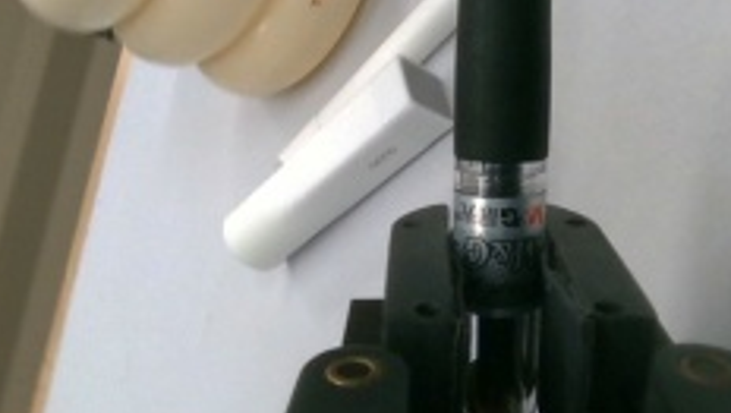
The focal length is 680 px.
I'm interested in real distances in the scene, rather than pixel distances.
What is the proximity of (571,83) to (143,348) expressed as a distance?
0.244 metres

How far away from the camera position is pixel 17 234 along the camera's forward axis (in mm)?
1420

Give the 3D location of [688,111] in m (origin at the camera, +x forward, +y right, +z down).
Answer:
(0.142, 0.069, -0.020)

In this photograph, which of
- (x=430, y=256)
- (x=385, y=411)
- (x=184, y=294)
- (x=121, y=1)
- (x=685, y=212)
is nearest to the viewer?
(x=385, y=411)

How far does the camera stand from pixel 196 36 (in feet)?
0.763

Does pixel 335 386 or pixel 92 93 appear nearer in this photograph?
pixel 335 386

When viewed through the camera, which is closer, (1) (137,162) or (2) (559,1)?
(2) (559,1)

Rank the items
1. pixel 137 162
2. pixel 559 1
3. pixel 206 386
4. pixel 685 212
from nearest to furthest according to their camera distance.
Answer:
1. pixel 685 212
2. pixel 559 1
3. pixel 206 386
4. pixel 137 162

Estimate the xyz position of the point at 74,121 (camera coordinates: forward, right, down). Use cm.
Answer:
(150.2, -61.8, -18.1)

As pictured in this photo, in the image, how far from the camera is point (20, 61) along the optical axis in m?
1.438

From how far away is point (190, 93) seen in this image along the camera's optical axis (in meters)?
0.355

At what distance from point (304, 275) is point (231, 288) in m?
0.050

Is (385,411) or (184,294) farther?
(184,294)

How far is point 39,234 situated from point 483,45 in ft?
5.029

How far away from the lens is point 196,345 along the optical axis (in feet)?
0.944

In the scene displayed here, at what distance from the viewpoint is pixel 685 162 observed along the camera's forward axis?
14.0 cm

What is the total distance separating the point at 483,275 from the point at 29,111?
5.063 feet

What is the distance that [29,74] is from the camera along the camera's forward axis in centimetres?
144.8

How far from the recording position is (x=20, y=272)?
1419 millimetres

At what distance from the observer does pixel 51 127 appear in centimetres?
147.4

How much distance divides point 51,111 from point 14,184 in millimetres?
171

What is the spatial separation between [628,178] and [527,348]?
8.0 centimetres

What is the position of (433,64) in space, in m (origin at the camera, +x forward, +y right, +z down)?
(0.211, 0.021, -0.044)
